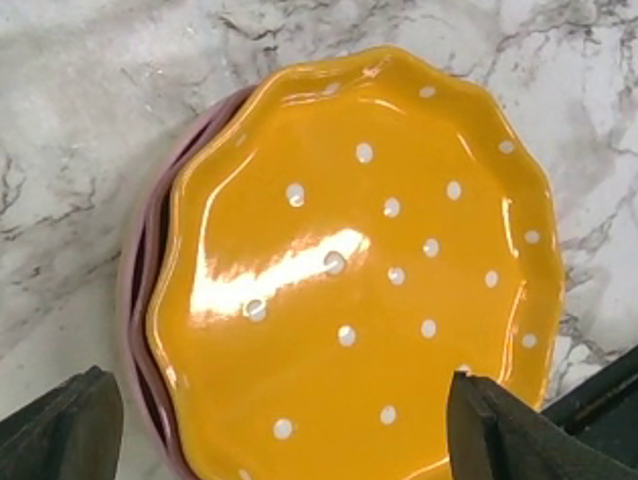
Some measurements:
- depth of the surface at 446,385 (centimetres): 34.5
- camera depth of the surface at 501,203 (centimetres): 35.9
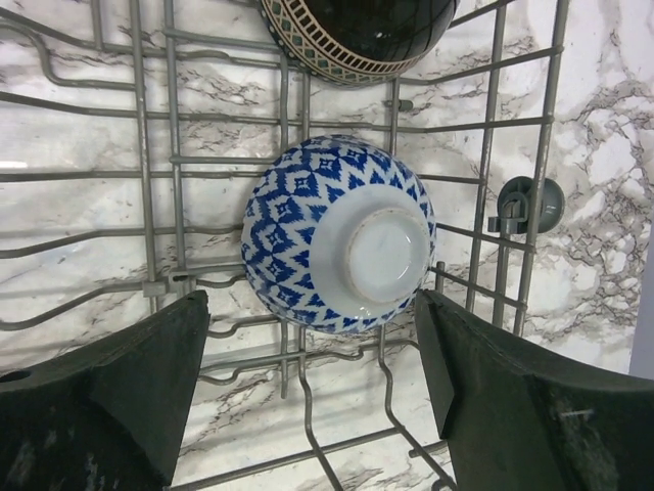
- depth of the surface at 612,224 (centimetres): 35.6
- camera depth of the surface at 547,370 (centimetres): 7.5
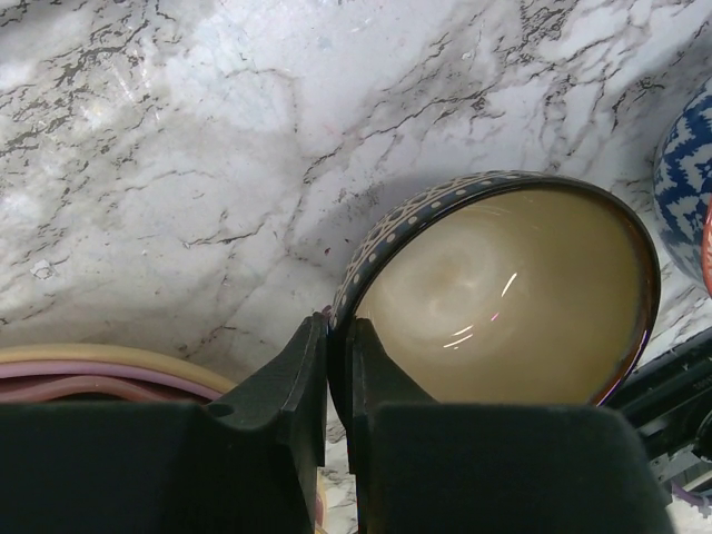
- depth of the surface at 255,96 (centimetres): 14.6
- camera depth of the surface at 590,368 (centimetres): 16.5
